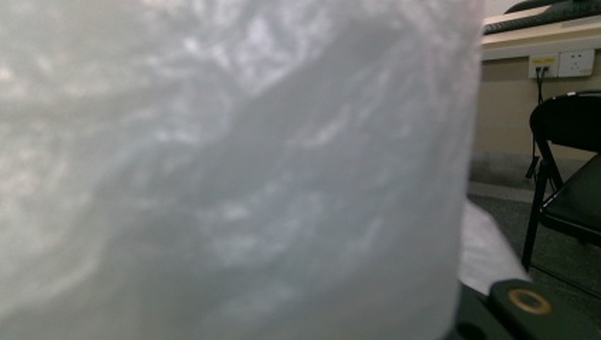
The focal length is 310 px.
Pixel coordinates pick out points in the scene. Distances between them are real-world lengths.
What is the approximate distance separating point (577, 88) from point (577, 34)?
18.3 centimetres

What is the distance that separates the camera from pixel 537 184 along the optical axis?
2.848ft

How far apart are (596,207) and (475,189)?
887mm

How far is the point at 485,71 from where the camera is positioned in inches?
50.75

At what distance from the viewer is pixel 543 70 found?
1.110m

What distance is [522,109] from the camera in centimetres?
126.1

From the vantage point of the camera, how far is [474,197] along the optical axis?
1.588 m

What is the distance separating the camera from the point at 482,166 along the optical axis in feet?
5.876

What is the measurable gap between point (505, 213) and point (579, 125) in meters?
0.895

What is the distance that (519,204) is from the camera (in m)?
1.448

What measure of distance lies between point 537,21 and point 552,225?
85.4 centimetres

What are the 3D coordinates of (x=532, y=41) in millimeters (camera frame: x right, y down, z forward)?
(835, -460, 1098)

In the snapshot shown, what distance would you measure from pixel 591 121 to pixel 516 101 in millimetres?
705

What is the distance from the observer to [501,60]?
1224 mm

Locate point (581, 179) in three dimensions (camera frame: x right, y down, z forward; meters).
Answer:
(0.800, 0.027, 0.869)

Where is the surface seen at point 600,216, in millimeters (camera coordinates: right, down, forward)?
(739, 114, 754)

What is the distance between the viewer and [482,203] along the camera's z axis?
5.037ft
